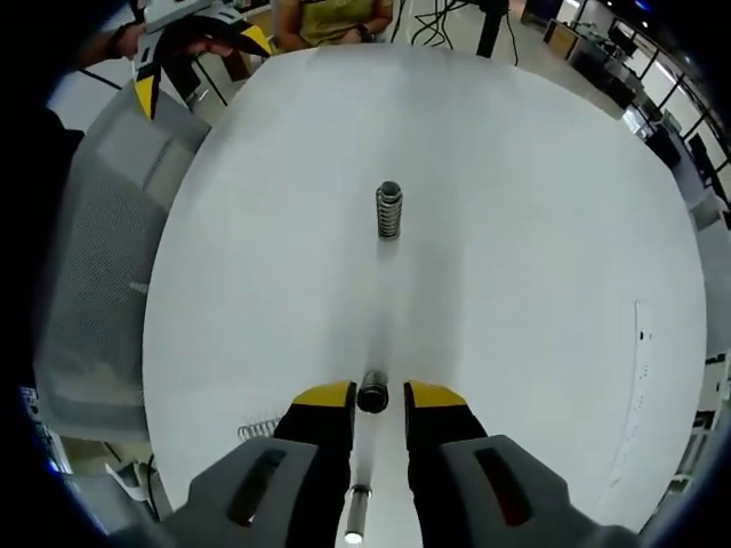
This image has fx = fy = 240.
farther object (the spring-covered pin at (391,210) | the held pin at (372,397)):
the spring-covered pin
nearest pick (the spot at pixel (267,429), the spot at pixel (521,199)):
the spot at pixel (267,429)
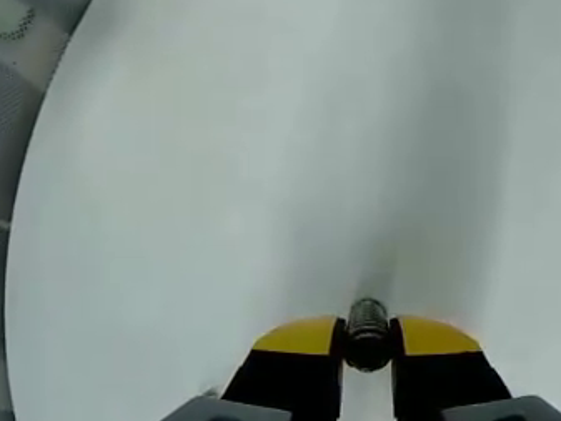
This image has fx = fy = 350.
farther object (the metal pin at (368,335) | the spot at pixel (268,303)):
the spot at pixel (268,303)
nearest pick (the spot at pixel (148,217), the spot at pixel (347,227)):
the spot at pixel (347,227)
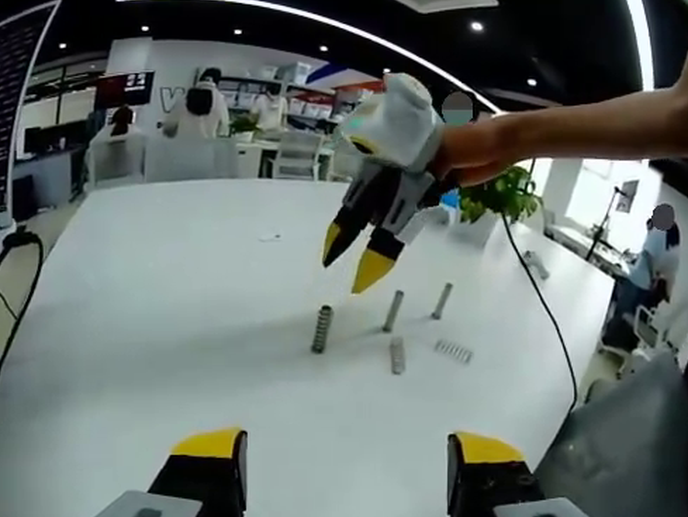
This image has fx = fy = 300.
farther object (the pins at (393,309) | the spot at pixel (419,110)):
the pins at (393,309)
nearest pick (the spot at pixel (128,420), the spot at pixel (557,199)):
the spot at pixel (128,420)
